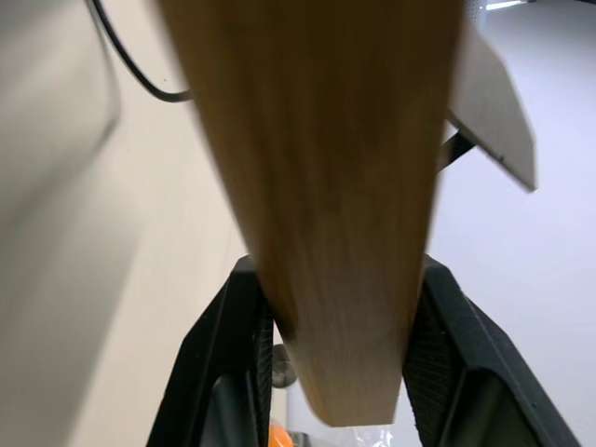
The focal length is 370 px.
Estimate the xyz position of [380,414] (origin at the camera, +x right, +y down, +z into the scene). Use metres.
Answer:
(0.026, 0.056, 0.107)

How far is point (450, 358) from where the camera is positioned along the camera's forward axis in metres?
0.059

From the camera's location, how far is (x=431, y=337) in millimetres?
64

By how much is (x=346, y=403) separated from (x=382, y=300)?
0.052 metres

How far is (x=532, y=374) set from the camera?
0.192 ft

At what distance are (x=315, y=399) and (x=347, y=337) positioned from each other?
0.039 m

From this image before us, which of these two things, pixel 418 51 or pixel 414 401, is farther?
pixel 414 401

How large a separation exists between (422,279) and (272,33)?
46 millimetres

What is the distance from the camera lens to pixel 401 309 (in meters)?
0.066

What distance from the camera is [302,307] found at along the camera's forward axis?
2.64 inches

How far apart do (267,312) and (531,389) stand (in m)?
0.045

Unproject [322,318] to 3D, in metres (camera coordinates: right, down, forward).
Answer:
(0.006, 0.018, 0.069)

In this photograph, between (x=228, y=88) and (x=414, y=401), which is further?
(x=414, y=401)

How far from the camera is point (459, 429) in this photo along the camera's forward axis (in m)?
0.062

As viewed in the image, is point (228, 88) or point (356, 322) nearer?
point (228, 88)

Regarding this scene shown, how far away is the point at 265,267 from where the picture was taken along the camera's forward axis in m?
0.062

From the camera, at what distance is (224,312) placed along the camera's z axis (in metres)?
0.065

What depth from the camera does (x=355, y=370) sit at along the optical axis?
8.4cm

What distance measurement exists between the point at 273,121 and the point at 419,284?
37 millimetres

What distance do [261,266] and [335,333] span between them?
0.072 feet

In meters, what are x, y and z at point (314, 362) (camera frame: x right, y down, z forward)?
(0.005, 0.032, 0.083)
